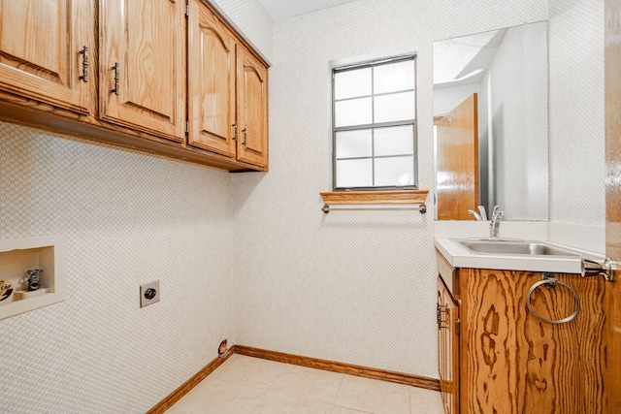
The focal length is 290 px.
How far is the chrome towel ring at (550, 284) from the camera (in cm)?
105.0
